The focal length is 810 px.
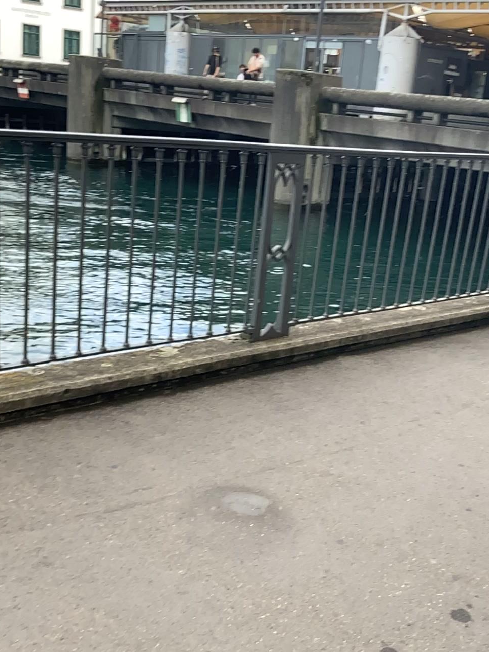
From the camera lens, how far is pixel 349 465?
319 centimetres

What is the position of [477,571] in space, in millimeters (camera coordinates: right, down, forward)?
(737, 773, 2504)

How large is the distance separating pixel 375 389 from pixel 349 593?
5.94ft

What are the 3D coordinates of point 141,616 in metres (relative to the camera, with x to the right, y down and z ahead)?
(-0.27, 0.78, 2.13)

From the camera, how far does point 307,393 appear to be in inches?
154

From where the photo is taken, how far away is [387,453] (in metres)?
3.33

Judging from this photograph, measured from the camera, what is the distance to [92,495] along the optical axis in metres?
2.75

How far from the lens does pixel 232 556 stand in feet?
8.10

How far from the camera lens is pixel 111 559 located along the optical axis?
238 cm

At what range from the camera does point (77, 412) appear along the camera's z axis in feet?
11.2

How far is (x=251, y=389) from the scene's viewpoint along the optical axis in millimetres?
3894

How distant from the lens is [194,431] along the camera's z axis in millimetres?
3352

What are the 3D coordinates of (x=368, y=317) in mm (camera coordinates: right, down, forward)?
(742, -46, 4822)
